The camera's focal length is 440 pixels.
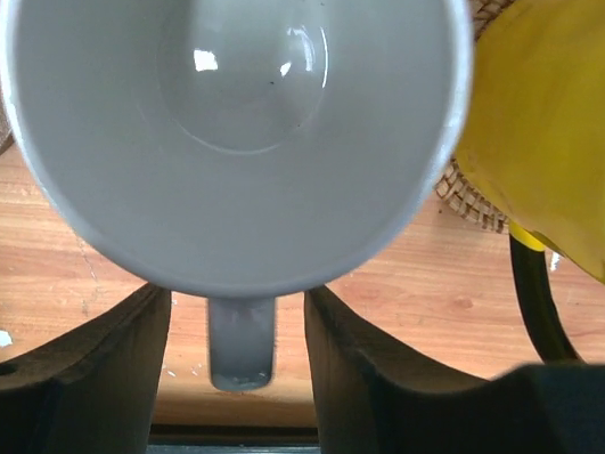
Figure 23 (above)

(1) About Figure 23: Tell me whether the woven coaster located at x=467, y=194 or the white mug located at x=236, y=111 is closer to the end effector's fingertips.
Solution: the white mug
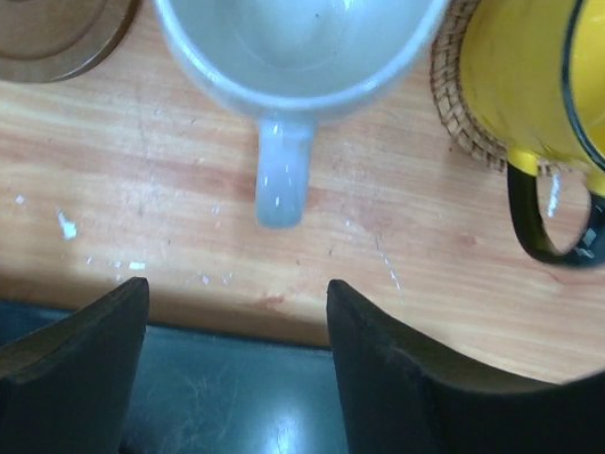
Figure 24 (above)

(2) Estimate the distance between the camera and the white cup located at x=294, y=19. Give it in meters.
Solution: 0.193 m
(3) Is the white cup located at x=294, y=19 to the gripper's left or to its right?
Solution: right
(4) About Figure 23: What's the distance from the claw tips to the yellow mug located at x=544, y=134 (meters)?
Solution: 0.097 m
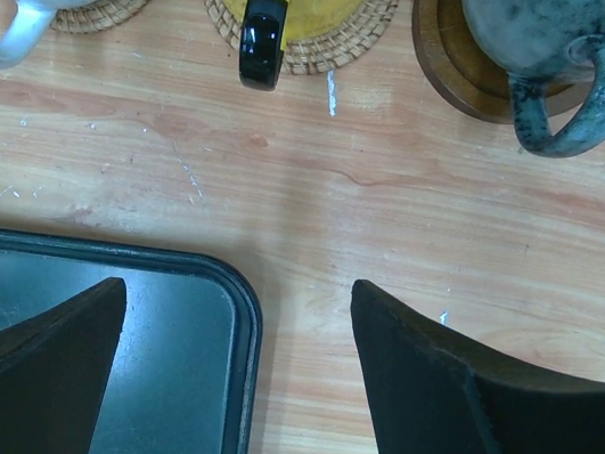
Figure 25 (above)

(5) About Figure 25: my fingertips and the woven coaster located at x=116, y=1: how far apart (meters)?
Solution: 0.178 m
